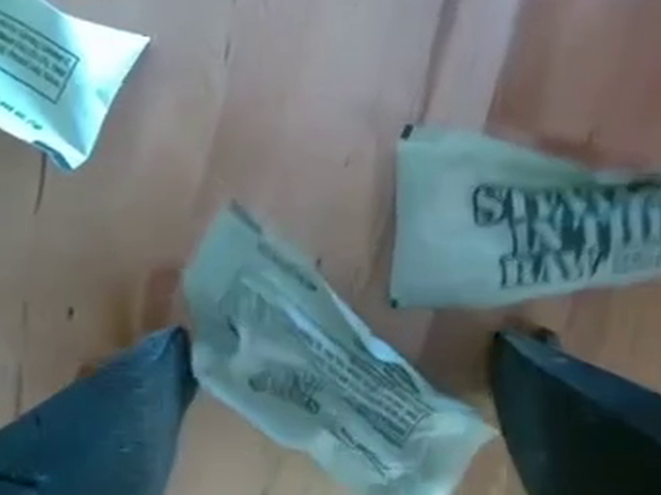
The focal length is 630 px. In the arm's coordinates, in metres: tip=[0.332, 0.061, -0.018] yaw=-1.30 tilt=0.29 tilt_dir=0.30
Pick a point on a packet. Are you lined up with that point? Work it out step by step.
Packet: pixel (294, 362)
Going straight down, the gripper lands at: (346, 354)
Offset right in the picture ≈ -0.008 m
Offset up in the picture ≈ 0.000 m
Picture right, in the arm's axes = (cos(yaw), sin(yaw)) = (cos(-1.30), sin(-1.30)) = (0.267, -0.964)
Picture up, in the arm's axes = (-sin(yaw), cos(yaw)) = (0.964, 0.267)
Move = offset right × picture right + offset up × picture up = -0.008 × (0.267, -0.964) + 0.000 × (0.964, 0.267) = (-0.002, 0.008) m
New position = tip + move = (0.332, 0.061) + (-0.002, 0.008) = (0.330, 0.069) m
Distance to move = √((-0.002)² + 0.008²) = 0.008 m
Lined up (within 0.02 m)? 0.008 < 0.02, so yes
